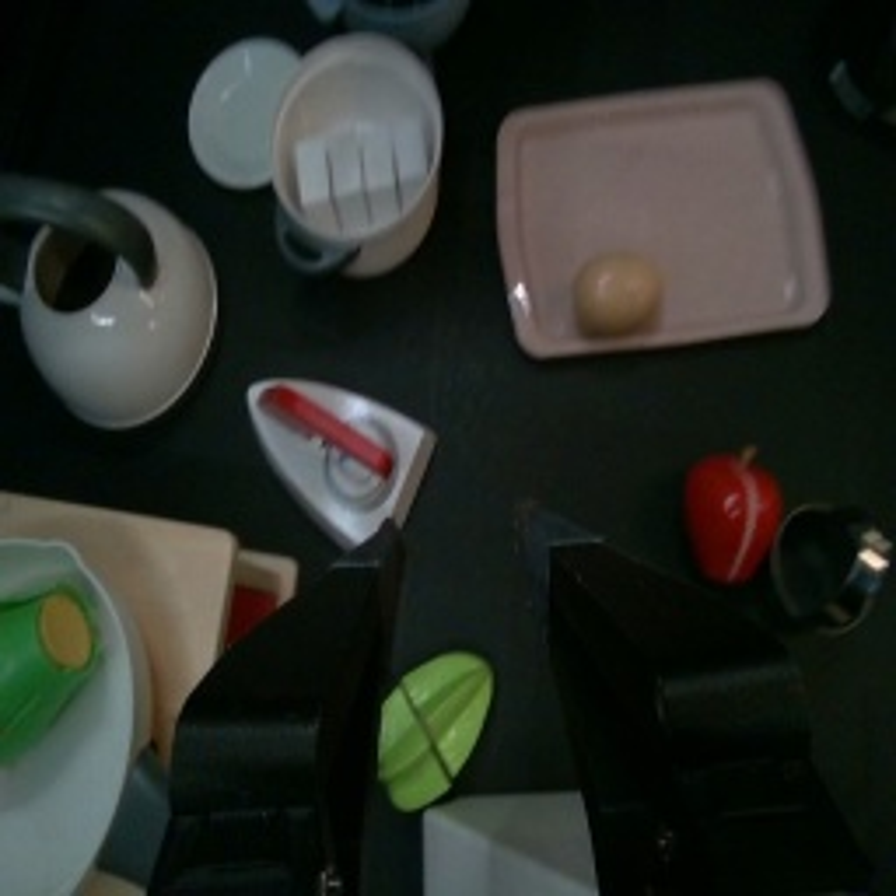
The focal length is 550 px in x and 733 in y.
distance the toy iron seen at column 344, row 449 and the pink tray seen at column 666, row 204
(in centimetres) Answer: About 27.5 cm.
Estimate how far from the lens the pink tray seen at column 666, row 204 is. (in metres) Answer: About 0.406 m.
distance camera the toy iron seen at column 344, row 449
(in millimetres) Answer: About 324 mm.
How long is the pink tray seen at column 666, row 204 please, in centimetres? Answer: About 23.9 cm.
